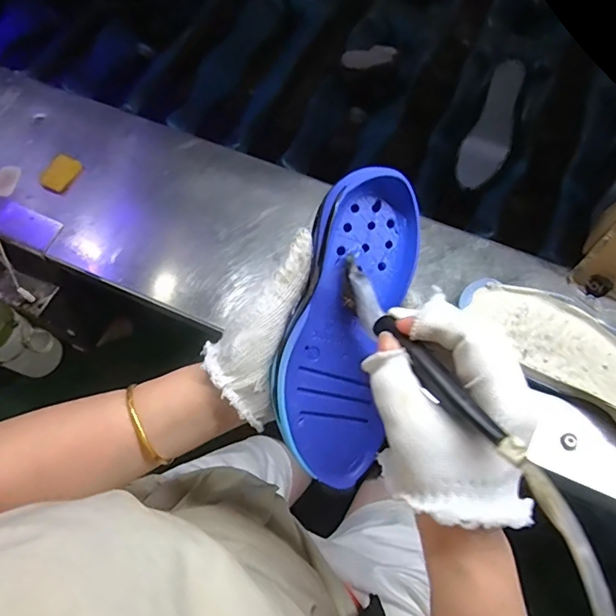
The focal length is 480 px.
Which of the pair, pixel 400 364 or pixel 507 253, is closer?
pixel 400 364

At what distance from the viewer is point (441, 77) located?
888 millimetres

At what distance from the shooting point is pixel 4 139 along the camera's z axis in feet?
2.261

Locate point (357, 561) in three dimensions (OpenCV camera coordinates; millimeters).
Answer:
(52, 263, 498)

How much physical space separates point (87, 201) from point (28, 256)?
108mm

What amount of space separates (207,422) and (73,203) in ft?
1.498

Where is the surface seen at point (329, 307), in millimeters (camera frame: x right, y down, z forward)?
(15, -1, 331)

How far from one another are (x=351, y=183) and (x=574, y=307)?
1.105 ft

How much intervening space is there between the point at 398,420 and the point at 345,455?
0.092 meters

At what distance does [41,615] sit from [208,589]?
0.262 feet

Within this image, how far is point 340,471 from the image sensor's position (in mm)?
328

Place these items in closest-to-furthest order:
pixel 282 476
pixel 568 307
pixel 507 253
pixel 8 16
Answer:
pixel 568 307 < pixel 507 253 < pixel 282 476 < pixel 8 16

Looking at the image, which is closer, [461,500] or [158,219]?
[461,500]

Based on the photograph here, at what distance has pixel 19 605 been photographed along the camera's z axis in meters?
0.168

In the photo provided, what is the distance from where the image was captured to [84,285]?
2.530 ft

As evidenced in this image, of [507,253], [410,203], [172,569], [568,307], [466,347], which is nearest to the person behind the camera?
[172,569]

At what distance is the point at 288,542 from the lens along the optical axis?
42.1cm

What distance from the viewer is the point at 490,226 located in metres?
0.652

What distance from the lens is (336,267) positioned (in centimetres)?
33.0

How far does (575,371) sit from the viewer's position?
50.6 centimetres

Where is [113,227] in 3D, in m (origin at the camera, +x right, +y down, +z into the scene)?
(-0.256, -0.106, 0.633)

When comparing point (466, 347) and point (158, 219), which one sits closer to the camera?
point (466, 347)

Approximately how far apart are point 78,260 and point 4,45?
494 mm
